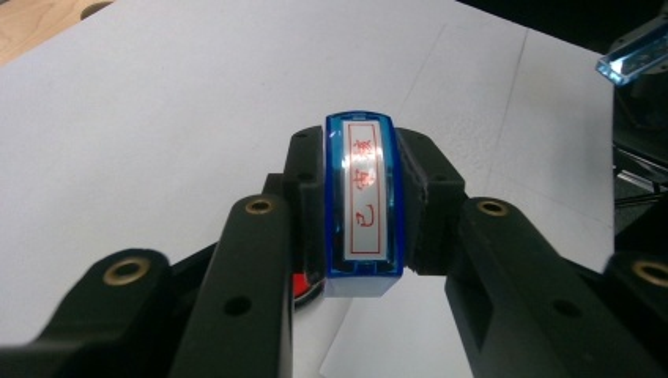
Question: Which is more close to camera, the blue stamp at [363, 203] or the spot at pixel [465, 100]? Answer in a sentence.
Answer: Of the blue stamp at [363, 203] and the spot at pixel [465, 100], the one in front from the camera's view is the blue stamp at [363, 203].

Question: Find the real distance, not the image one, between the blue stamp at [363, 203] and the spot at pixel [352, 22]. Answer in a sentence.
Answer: A string stretched from the blue stamp at [363, 203] to the spot at pixel [352, 22] would measure 13.0 in.

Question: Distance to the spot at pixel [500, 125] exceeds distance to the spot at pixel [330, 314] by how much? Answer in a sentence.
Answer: The spot at pixel [500, 125] sits deeper in the scene than the spot at pixel [330, 314], by 4.4 in.

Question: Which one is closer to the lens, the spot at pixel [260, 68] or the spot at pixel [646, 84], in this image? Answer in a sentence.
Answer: The nearer to the camera, of the spot at pixel [260, 68] and the spot at pixel [646, 84], is the spot at pixel [646, 84].

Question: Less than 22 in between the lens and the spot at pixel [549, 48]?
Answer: yep

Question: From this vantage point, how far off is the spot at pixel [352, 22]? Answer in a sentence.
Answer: Along the camera's viewing axis, the spot at pixel [352, 22] is 14.6 in out.

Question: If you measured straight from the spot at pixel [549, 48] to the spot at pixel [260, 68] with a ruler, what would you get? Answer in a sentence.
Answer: The spot at pixel [549, 48] and the spot at pixel [260, 68] sit about 13.3 in from each other.

